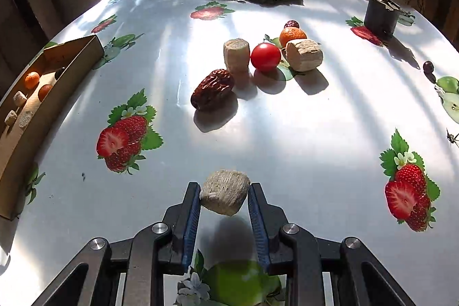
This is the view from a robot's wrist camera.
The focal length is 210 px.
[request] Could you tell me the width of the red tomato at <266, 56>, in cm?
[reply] 2.9 cm
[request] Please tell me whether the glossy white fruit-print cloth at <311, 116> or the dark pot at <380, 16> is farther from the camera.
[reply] the dark pot
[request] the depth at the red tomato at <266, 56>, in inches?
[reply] 7.5 in
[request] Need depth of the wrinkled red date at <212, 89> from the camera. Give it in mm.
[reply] 175 mm
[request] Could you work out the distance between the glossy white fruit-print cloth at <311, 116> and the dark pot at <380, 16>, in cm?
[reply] 24.3 cm
